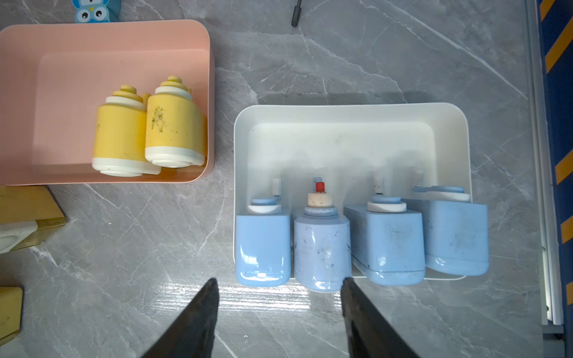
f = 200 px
(1) distance left right from fingers to the yellow bottle-shaped plastic pencil sharpener near column 118, row 159?
Solution: 15.5cm left, more or less.
(2) Compute the distance from the fingertips to the pink tray near column 66, row 63.
Solution: 41.0cm away.
(3) Tell me the distance from the viewpoint to the yellow bottle-shaped plastic pencil sharpener near column 118, row 159.
Solution: I'd estimate 19.0cm.
(4) Seen from my wrist camera, is the yellow bottle-shaped plastic pencil sharpener near column 118, row 159 above or below my line, and how far?
Solution: Roughly 1.5cm up.
(5) Distance between end-effector fingertips and the white tray near column 341, row 143?
Solution: About 21.3cm straight-line.
